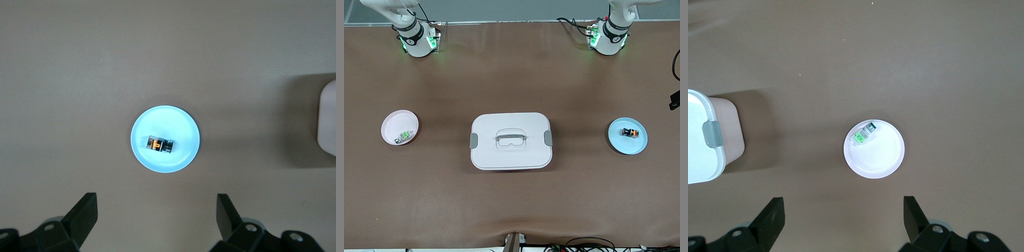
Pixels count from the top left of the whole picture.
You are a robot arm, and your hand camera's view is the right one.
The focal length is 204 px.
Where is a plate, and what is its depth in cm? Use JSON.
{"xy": [880, 160], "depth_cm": 63.6}
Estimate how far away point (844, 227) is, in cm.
68.2
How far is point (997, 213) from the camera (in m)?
0.64
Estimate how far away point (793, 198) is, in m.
0.68
